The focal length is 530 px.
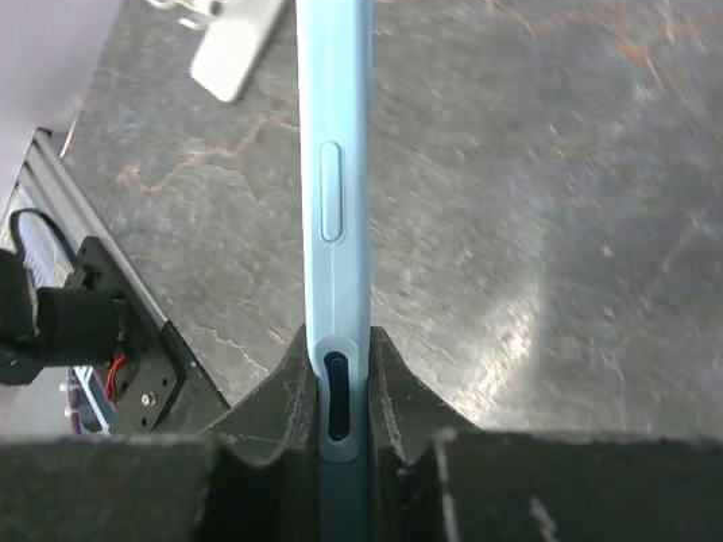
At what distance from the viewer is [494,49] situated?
267 millimetres

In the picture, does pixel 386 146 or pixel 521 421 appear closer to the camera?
pixel 521 421

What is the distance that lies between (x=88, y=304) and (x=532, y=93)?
0.348 meters

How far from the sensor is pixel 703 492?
0.032m

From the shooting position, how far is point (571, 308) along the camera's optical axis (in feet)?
0.766

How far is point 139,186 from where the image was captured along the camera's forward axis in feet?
1.505

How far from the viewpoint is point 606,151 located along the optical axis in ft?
0.756

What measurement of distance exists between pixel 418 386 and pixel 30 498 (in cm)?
7.5

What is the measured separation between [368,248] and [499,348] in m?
0.169

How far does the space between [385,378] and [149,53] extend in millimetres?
474

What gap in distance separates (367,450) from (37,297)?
0.376 metres

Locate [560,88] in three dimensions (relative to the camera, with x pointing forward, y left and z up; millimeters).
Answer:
(245, -93, 85)

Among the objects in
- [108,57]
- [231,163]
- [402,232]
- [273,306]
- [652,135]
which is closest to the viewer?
[652,135]

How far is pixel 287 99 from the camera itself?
1.164 ft

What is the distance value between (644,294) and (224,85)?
0.312 m

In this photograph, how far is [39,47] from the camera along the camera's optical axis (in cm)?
55.8

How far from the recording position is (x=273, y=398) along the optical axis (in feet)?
0.304

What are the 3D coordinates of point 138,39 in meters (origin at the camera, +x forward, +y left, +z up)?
(0.487, 0.210, 0.218)

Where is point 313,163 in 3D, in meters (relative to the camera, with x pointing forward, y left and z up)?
(0.095, 0.009, 0.019)

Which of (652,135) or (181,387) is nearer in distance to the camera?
(652,135)

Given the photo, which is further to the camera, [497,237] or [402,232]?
[402,232]

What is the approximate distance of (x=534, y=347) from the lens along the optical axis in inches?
9.51

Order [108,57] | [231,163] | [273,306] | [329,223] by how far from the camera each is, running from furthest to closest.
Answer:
[108,57] → [231,163] → [273,306] → [329,223]
